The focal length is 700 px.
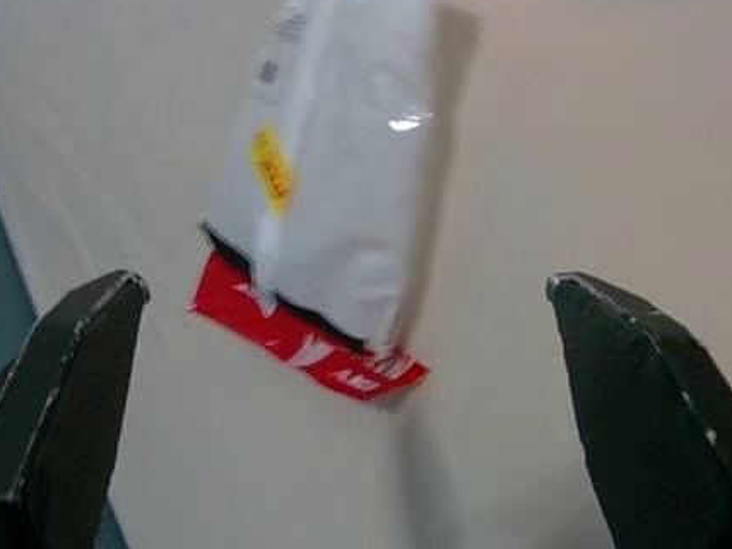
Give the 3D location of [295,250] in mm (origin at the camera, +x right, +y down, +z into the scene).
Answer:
(-22, -8, 218)

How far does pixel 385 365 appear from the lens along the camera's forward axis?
0.20 meters

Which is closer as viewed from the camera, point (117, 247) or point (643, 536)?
point (643, 536)

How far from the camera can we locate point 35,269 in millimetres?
540

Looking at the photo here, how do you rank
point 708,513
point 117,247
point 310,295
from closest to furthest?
point 708,513
point 310,295
point 117,247

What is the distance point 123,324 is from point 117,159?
33.9 centimetres

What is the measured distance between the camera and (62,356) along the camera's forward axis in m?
0.08

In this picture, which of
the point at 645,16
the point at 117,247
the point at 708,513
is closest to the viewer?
the point at 708,513

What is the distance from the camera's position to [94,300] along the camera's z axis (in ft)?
0.29

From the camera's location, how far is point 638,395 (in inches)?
3.42

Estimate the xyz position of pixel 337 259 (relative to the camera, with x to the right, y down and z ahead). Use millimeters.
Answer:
(-9, -5, 207)

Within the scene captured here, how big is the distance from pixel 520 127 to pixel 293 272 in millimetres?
84

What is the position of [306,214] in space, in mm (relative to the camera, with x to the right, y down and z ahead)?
(-18, -19, 215)

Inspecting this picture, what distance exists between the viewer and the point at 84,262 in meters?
0.44

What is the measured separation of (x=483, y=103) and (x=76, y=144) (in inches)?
15.07

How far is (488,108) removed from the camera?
18.1cm

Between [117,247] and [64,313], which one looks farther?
[117,247]

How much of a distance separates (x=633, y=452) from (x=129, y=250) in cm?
33.2

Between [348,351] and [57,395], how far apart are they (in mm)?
142

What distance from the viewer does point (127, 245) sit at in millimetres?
379

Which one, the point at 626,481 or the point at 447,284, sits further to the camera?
the point at 447,284

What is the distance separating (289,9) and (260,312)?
0.354 feet

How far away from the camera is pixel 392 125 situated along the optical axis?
19.8 centimetres
